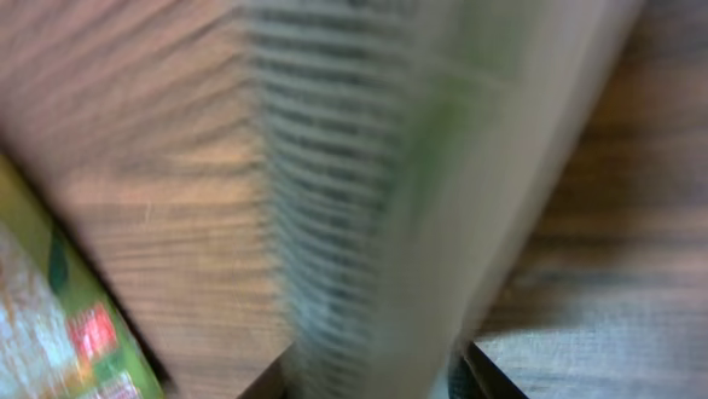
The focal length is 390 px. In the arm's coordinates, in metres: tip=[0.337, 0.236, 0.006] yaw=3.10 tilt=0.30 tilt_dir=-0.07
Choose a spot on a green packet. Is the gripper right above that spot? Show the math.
Green packet: at (79, 382)
Spot straight below the gripper: (390, 338)
Gap right in the image ≈ -0.108 m
Gap up in the image ≈ -0.038 m
Image right, in the arm's axes = (cos(yaw), sin(yaw)) = (cos(3.10), sin(3.10)) = (-0.999, 0.042)
Image up, in the arm's axes = (-sin(yaw), cos(yaw)) = (-0.042, -0.999)
Move = gap right × image right + gap up × image up = -0.108 × (-0.999, 0.042) + (-0.038) × (-0.042, -0.999) = (0.109, 0.033) m
Goal = tip + move = (0.337, 0.236) + (0.109, 0.033) = (0.446, 0.269) m
Distance to move = √(0.109² + 0.033²) = 0.114 m
Lined up (within 0.02 m)? 0.114 ≥ 0.02, so no
